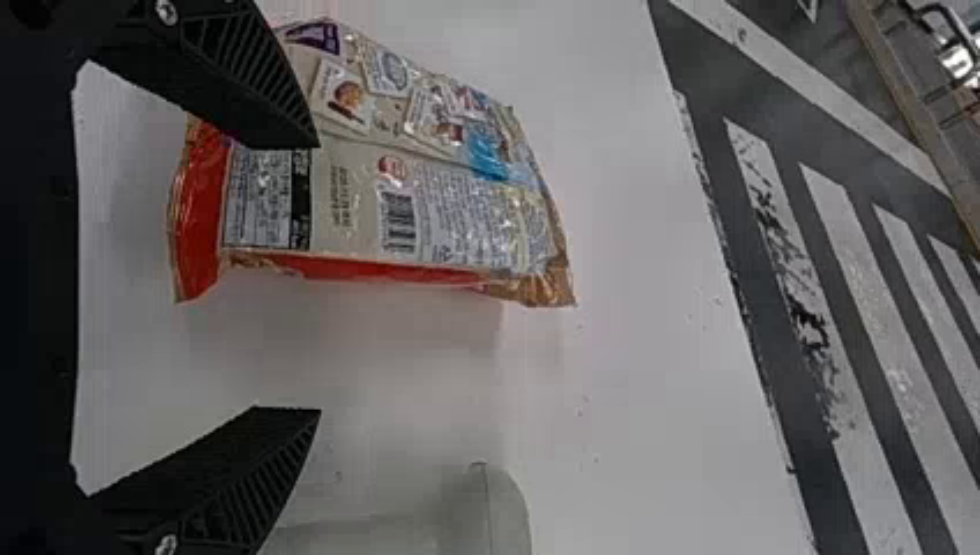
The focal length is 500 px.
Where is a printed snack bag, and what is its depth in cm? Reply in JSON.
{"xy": [412, 202], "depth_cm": 25.4}
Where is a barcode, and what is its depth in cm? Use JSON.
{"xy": [398, 237], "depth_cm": 24.2}
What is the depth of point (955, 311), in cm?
351.5
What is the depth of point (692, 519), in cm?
34.7
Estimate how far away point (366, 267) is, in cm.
23.7
